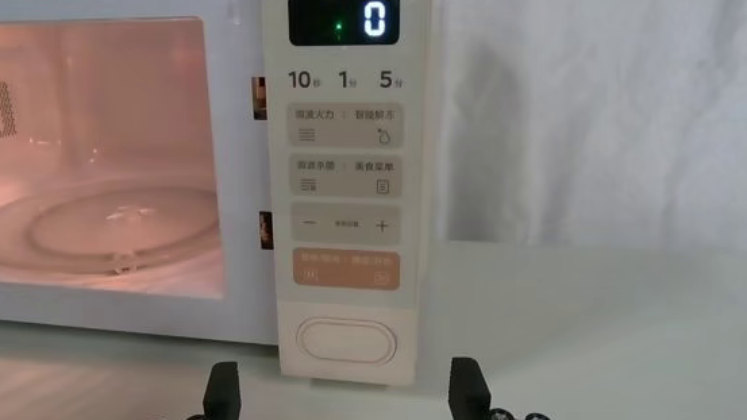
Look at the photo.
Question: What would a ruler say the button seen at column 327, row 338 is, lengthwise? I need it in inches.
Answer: about 2.2 in

